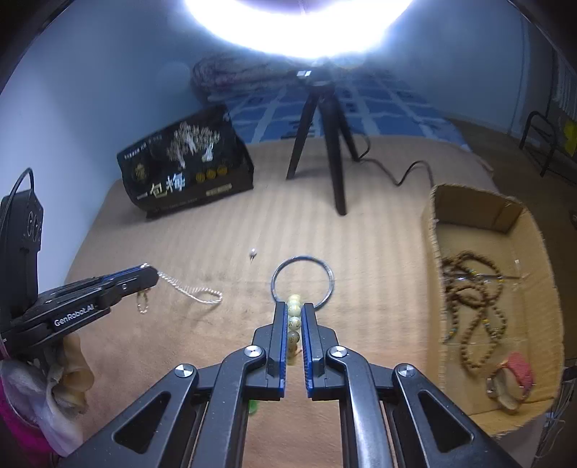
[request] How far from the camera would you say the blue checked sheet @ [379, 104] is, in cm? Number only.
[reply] 54.3
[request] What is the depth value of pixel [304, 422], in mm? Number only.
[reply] 162
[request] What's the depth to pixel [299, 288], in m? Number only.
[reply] 0.244
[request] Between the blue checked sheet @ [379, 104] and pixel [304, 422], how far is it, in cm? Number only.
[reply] 77.0
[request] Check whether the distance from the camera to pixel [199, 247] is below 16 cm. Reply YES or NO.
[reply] NO
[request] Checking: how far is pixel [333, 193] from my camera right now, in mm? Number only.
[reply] 324
